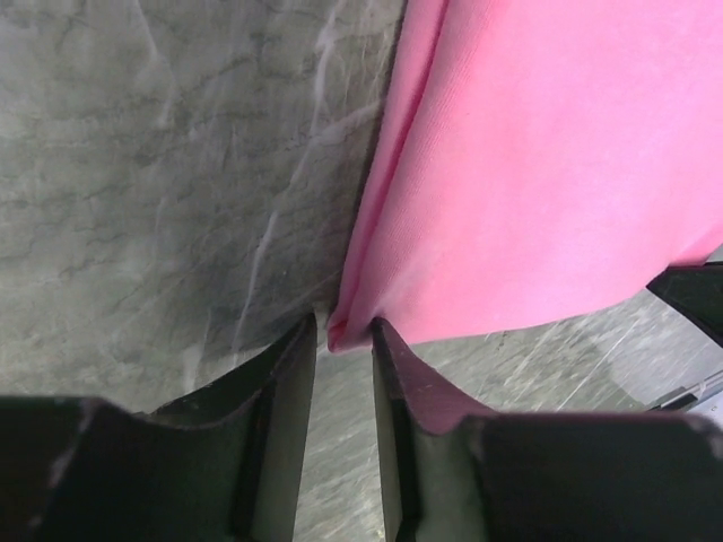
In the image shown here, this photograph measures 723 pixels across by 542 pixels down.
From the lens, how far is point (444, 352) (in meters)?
0.207

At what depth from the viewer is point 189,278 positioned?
4.67 inches

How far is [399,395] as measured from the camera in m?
0.082

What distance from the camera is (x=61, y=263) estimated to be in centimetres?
10.1

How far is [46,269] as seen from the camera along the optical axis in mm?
100

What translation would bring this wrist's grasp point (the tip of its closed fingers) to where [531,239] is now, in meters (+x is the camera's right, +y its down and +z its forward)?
(0.069, -0.030, 0.012)

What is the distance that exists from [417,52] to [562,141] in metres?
0.060

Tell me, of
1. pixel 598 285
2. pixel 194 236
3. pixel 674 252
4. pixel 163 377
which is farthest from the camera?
pixel 674 252

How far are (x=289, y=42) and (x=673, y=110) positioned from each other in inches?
5.55

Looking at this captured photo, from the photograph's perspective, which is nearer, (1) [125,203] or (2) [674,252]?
(1) [125,203]

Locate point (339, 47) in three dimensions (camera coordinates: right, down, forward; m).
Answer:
(-0.005, -0.052, 0.100)

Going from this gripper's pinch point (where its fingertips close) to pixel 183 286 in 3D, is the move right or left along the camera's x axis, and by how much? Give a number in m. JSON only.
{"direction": "left", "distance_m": 0.042}

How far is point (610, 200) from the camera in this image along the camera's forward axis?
0.166m

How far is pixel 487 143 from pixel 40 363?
13.4 centimetres

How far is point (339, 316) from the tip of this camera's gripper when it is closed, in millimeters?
4

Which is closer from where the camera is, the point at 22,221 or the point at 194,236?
the point at 22,221

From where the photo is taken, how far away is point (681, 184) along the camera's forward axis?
0.192 meters

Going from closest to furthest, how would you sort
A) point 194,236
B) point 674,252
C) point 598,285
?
point 194,236, point 598,285, point 674,252

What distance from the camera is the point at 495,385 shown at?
0.845 feet

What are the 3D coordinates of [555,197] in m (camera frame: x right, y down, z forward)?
(0.068, -0.027, 0.153)

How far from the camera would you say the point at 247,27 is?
0.089m

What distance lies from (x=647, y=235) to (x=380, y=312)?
14.5 centimetres

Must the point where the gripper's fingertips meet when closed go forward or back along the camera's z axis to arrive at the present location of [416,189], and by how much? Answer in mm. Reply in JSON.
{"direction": "back", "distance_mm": 26}

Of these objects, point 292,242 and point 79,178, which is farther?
point 292,242

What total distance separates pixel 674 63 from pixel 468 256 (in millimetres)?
90

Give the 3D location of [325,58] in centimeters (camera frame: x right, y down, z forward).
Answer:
(-0.8, -4.9, 10.0)

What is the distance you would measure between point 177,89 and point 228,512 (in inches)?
3.14
